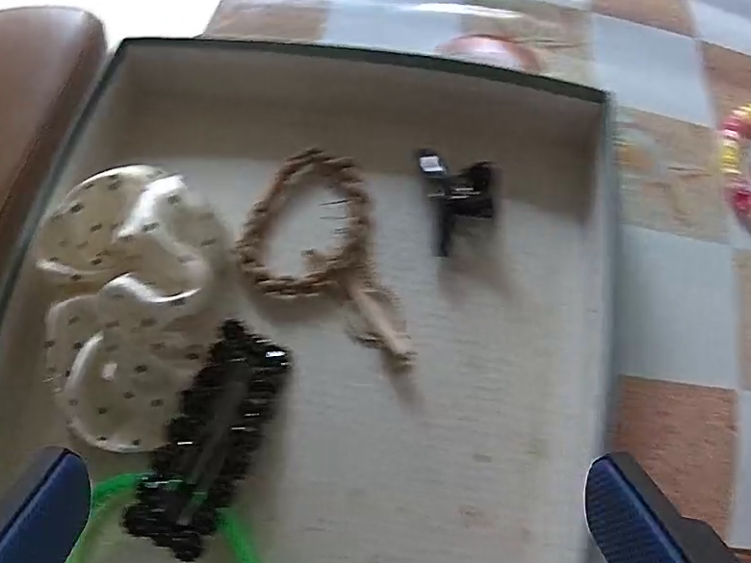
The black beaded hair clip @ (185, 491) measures 2.8 centimeters across.
